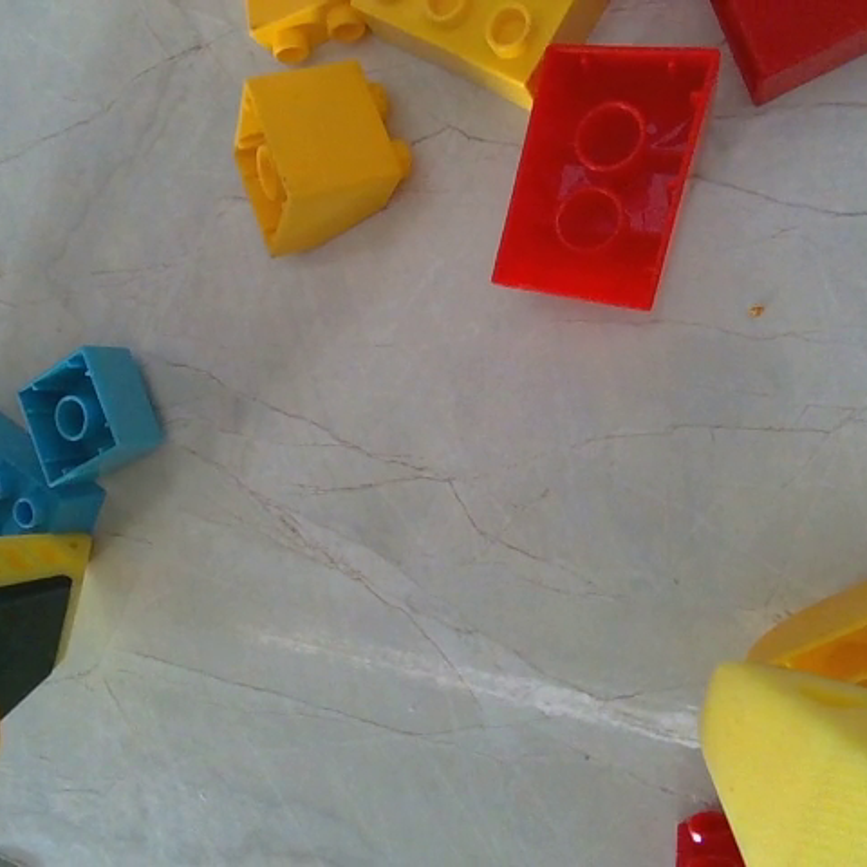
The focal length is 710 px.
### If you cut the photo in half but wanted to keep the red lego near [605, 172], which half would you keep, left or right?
right

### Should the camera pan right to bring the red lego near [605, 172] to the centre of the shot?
yes

